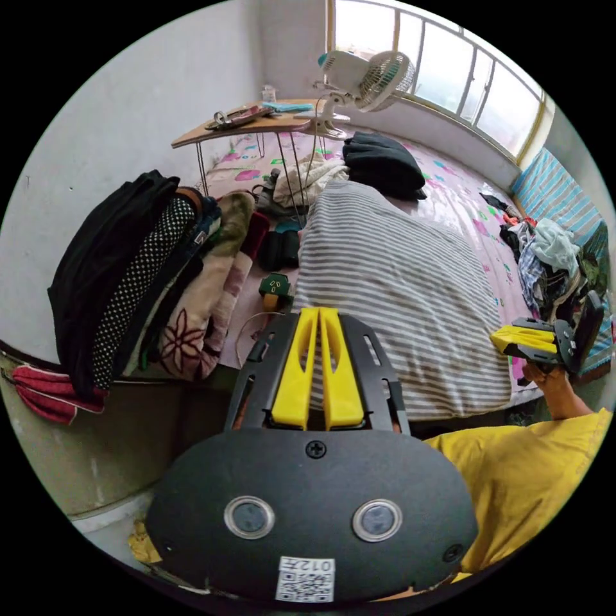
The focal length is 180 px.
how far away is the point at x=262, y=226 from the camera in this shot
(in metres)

Somewhere near 0.599 m.

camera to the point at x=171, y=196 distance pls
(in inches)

It's roughly 9.3 in from the lens.

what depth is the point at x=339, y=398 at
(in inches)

The camera is 2.7 in from the point at x=339, y=398.

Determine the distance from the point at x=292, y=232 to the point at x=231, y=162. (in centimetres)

~94.7 cm

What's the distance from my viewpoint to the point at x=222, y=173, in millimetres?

Maybe 869 mm.

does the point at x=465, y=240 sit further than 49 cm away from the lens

No

